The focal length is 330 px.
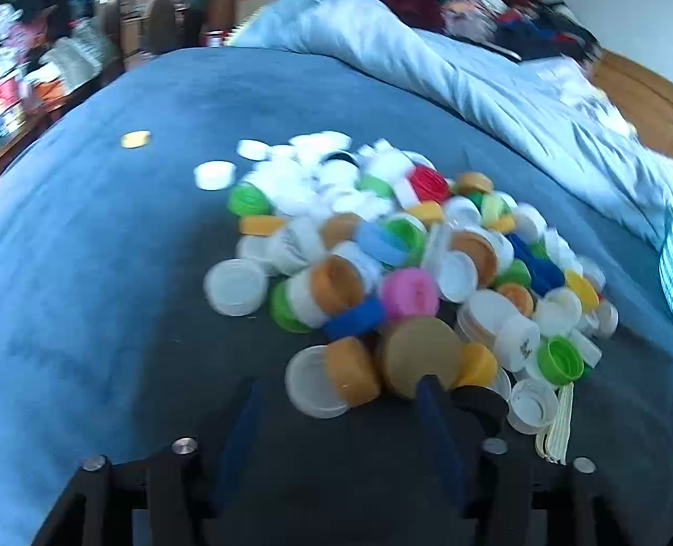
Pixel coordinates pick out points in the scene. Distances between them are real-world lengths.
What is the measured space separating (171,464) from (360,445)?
0.08m

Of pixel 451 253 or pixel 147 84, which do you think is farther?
pixel 147 84

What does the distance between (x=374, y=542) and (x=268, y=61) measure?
0.90 metres

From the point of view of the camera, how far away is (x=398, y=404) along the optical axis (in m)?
0.14

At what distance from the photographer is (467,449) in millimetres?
70

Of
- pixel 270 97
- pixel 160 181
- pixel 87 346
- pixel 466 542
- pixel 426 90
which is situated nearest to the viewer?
pixel 466 542

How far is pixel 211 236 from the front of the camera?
0.20 meters

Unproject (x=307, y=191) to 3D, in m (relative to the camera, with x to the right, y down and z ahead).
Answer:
(-0.020, -0.058, 0.223)

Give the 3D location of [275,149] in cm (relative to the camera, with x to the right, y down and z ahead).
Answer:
(-6.0, -12.5, 30.4)

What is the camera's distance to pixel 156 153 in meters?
0.28

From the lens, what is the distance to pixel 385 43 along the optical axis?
0.62 meters

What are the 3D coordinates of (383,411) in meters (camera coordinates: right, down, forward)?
(0.021, 0.061, 0.132)

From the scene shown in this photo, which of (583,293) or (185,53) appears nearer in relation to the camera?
(583,293)

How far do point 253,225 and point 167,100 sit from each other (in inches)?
15.38

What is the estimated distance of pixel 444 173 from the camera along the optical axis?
0.35 m

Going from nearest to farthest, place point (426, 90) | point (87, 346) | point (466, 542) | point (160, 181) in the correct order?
point (466, 542), point (87, 346), point (160, 181), point (426, 90)

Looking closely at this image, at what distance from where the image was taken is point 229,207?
225mm

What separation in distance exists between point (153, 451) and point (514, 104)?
778 mm

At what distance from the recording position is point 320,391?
0.428 feet

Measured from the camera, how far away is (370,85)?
2.071 feet

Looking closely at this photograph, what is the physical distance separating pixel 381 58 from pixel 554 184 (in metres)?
0.48

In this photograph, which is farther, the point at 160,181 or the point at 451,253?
the point at 160,181

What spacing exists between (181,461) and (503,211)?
0.24m
